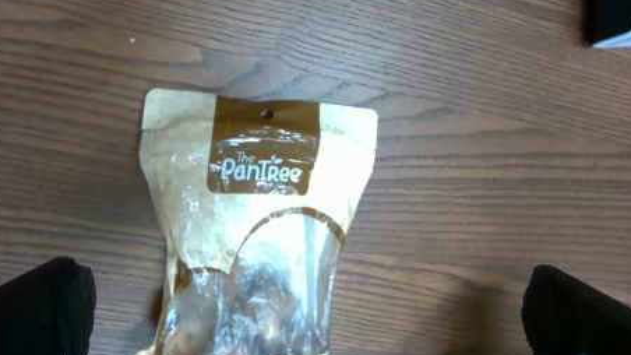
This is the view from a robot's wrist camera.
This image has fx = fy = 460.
* **end effector to the packet axial:** 0.18 meters.
* **required lateral move for the packet:** Left.
